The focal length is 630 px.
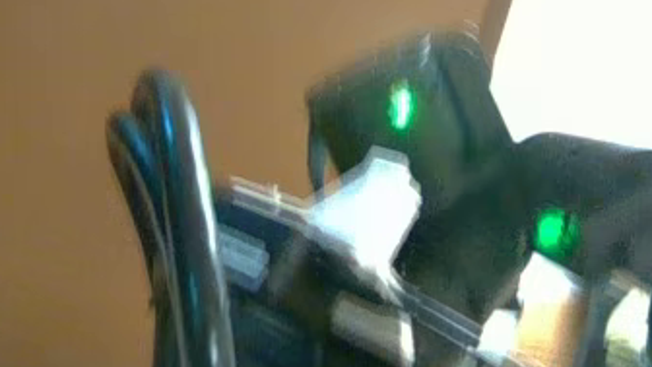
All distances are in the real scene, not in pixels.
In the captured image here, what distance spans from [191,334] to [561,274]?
23.4 centimetres

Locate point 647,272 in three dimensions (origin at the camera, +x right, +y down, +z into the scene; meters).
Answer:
(0.132, 0.037, 0.282)

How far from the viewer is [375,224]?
190mm

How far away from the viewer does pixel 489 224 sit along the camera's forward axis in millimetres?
277

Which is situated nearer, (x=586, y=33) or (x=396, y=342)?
(x=396, y=342)

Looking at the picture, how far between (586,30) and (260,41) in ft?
2.993

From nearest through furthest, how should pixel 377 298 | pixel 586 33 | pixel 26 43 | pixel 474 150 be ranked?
pixel 377 298 → pixel 474 150 → pixel 26 43 → pixel 586 33

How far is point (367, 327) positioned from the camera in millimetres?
216

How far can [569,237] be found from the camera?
27.1cm

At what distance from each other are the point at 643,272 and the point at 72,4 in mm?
718

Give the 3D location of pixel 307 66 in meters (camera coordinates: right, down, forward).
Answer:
(-0.027, -0.150, 0.828)

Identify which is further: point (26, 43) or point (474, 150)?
point (26, 43)

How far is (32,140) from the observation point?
2.611 ft

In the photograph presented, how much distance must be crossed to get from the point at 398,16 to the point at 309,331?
669 millimetres

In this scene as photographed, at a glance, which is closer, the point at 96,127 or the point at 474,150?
the point at 474,150

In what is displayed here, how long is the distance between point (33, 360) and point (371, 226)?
821 millimetres

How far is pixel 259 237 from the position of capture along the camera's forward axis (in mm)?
180

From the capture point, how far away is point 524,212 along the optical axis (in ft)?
0.919

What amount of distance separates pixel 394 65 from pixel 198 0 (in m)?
0.601

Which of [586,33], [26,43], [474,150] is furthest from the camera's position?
[586,33]

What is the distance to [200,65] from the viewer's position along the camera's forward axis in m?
0.808

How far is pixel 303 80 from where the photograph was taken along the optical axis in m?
0.829

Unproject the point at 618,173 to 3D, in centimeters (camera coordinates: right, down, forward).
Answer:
(11.6, -0.4, 27.4)
